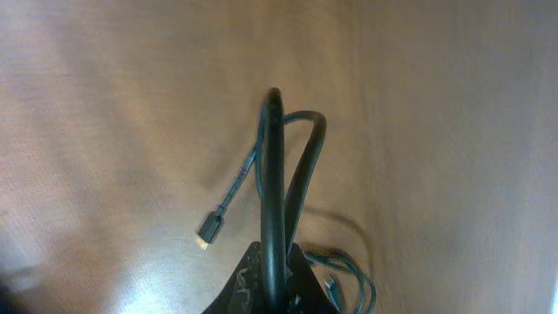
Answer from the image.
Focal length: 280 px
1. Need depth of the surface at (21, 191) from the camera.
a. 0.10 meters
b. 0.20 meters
b.
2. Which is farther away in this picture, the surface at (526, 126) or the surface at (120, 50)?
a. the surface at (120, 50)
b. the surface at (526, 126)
b.
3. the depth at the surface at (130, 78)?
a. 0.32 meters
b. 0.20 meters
b.
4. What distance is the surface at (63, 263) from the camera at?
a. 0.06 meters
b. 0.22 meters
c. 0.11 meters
b.
